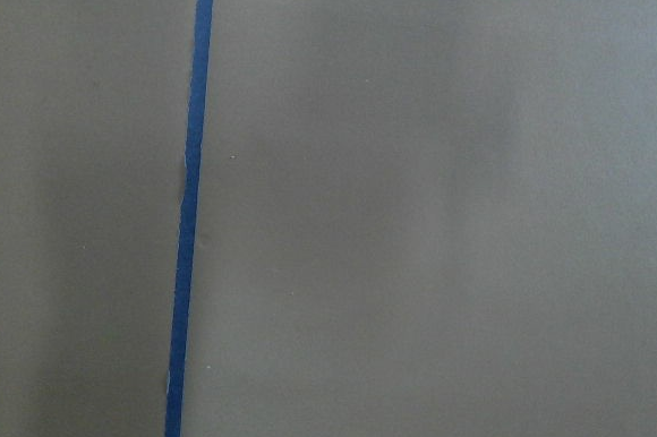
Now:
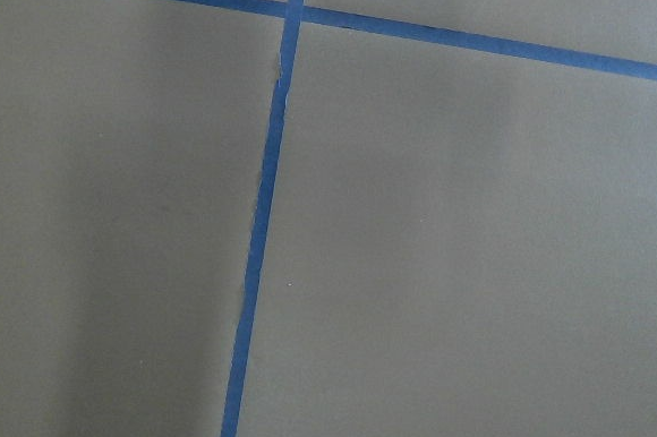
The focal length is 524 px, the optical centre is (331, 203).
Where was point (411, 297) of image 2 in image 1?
[363, 165]
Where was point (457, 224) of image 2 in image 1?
[406, 85]
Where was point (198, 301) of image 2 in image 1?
[140, 182]
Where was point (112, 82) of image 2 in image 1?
out of view
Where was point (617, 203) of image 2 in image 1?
[576, 51]
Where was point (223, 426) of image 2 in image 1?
[176, 311]
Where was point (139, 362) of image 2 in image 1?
[84, 250]
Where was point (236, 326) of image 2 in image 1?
[181, 206]
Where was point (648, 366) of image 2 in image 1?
[619, 223]
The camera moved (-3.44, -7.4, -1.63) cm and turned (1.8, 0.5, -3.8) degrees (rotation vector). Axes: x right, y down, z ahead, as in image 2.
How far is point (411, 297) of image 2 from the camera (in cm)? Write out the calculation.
Match in image 1: (363, 165)
Lens distortion: small
With the camera's turn undone = (363, 165) rotated by (-1.8, -0.5, 3.8) degrees = (360, 184)
Shift in y = 184 - 297 = -113 px
Pixels from centre = 184 - 203 = -19 px
Depth = (focal length × move down - pixels from centre × move ahead) / shift = (524 × (-7.4) - (-19) × (-1.63)) / (-113) = (-3877.6 - 30.97) / (-113) = -3908.57 / (-113) = 34.6 cm
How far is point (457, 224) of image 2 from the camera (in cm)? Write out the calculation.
Match in image 1: (406, 85)
Lens distortion: small
With the camera's turn undone = (406, 85) rotated by (-1.8, -0.5, 3.8) degrees = (408, 107)
Shift in y = 107 - 224 = -117 px
Pixels from centre = 107 - 203 = -96 px
Depth = (focal length × move down - pixels from centre × move ahead) / shift = (524 × (-7.4) - (-96) × (-1.63)) / (-117) = (-3877.6 - 156.48) / (-117) = -4034.08 / (-117) = 34.5 cm
